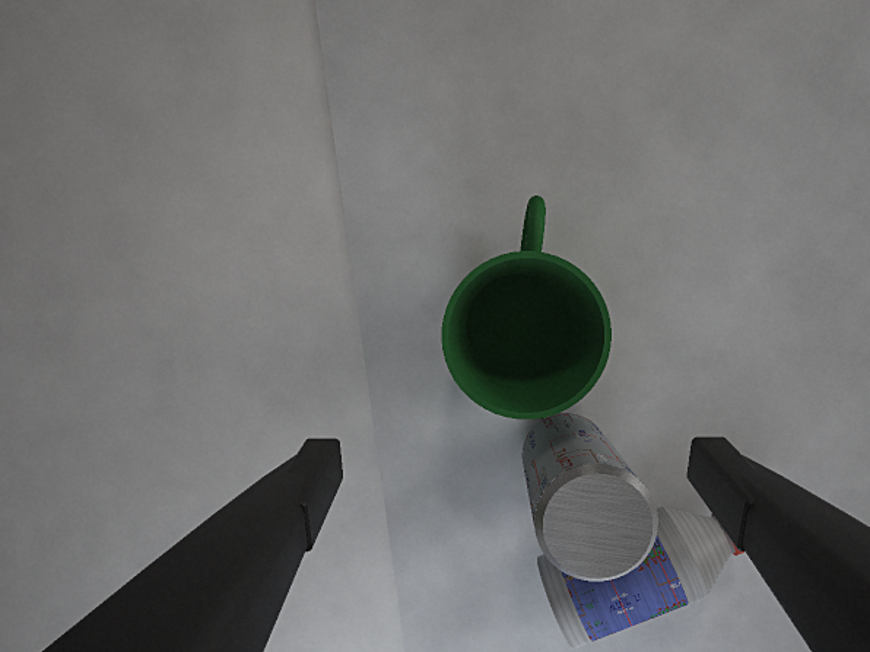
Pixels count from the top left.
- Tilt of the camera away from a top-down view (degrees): 8
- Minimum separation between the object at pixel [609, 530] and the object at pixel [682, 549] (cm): 2.3
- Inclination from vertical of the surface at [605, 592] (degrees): 70
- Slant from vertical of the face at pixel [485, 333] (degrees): 90
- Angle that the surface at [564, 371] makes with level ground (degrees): 86
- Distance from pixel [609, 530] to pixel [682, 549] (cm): 10.0
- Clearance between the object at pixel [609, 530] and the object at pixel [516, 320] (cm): 2.5
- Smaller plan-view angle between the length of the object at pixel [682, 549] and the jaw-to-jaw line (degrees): 24
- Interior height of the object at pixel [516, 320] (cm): 9.4
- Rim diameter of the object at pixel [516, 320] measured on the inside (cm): 8.8
